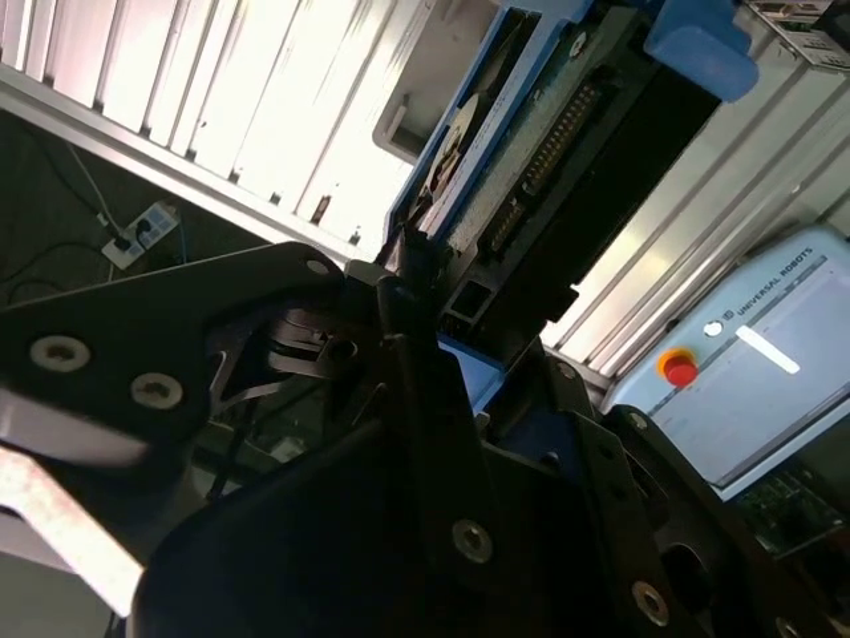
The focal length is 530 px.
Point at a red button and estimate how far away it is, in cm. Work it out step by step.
Position in the image: (680, 371)
Opposite edges: (669, 359), (692, 382)
Span in the image = √((692 − 669)² + (382 − 359)²) = 33 px
Real span ≈ 3.1 cm
Distance from the camera = focal length × real span ÷ span in the image = 530 × 3.1 ÷ 33 = 49.8 cm
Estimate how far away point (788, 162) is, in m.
0.453
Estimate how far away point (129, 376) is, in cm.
6.8
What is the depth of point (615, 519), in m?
0.080
